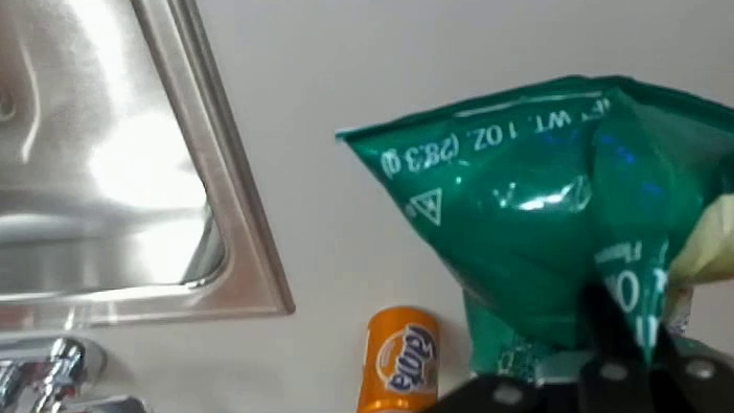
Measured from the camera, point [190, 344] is 63.2 centimetres away.
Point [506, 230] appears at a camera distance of 14.4 centimetres.
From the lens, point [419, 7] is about 43.8 centimetres away.
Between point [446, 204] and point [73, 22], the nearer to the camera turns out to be point [446, 204].
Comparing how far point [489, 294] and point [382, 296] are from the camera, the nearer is point [489, 294].
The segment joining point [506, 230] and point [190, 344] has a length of 52.6 centimetres.
